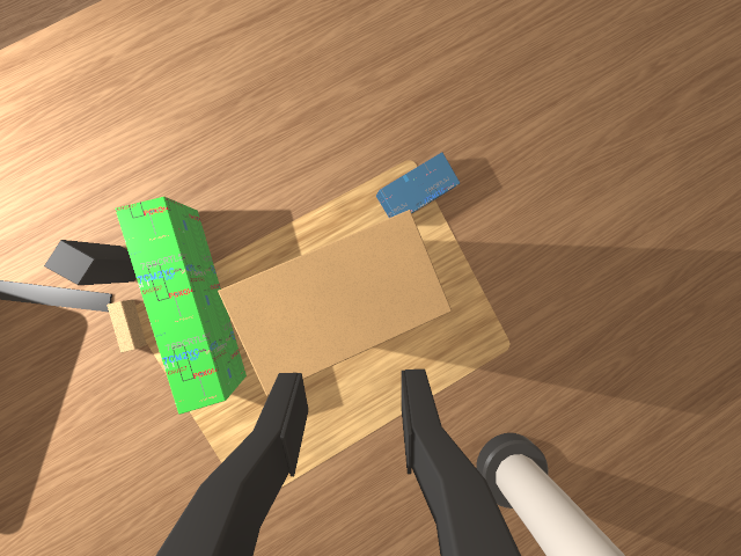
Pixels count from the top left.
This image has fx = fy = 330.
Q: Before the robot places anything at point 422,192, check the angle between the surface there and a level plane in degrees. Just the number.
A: 0
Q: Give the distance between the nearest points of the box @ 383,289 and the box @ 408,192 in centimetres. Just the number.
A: 3.0
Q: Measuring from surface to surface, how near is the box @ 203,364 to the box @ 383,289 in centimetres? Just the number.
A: 6.6
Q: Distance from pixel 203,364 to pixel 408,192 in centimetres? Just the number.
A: 28.3
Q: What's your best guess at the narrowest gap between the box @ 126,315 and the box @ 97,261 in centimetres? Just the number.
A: 2.0
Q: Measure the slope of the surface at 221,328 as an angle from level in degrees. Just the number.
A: 90
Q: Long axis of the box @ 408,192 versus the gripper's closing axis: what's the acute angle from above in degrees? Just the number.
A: 29
